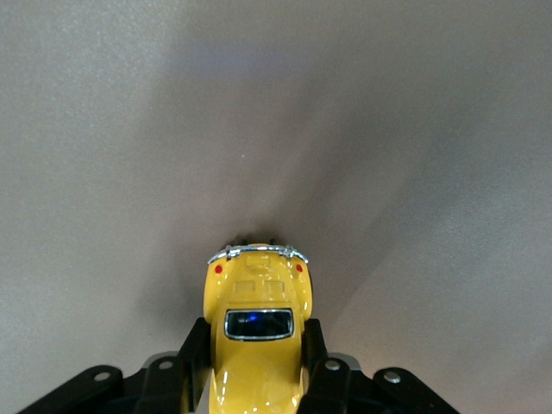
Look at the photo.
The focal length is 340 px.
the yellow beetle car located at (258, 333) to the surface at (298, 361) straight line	0.02 m
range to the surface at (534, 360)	0.21 m
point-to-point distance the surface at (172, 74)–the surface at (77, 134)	0.04 m
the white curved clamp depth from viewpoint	not in frame
